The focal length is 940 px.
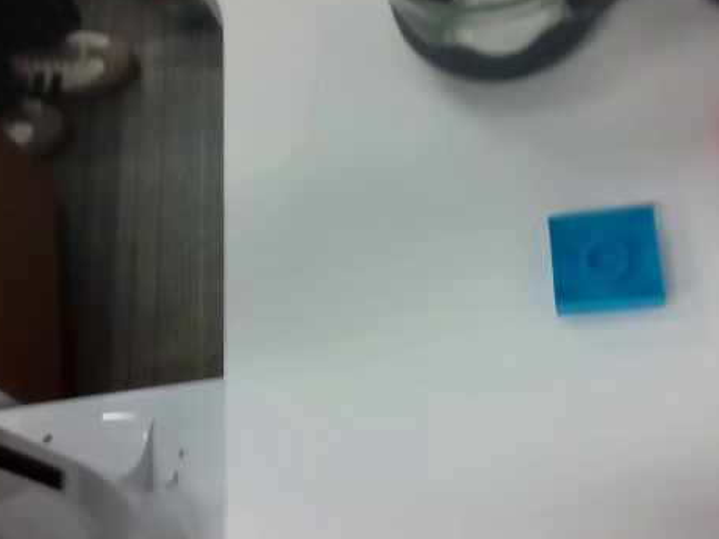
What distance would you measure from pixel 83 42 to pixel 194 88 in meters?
0.18

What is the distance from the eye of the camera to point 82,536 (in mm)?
696

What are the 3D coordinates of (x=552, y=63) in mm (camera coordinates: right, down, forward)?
(67, -72, 336)

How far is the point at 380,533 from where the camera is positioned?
28.6cm

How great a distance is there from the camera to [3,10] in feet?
4.18

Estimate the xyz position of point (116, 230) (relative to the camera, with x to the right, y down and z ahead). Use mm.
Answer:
(-332, -53, 1293)

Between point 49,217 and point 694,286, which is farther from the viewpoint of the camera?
point 49,217

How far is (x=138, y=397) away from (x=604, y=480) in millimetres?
671

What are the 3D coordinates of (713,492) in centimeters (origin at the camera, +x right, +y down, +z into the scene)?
(10.0, 6.3, 26.9)

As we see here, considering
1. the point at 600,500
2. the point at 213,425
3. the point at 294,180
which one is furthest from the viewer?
the point at 213,425

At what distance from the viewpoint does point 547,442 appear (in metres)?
0.29

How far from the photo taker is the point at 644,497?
0.27 metres

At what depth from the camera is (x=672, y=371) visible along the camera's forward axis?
0.29m

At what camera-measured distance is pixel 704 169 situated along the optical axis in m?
0.31

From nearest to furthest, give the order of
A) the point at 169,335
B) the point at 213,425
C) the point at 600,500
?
the point at 600,500
the point at 213,425
the point at 169,335

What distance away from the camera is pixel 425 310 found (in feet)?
1.03

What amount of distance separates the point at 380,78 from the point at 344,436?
0.450 feet

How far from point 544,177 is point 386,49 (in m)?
0.08

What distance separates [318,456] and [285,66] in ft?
0.51

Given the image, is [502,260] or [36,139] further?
[36,139]

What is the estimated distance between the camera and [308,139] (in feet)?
1.16

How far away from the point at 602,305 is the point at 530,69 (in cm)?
9.0
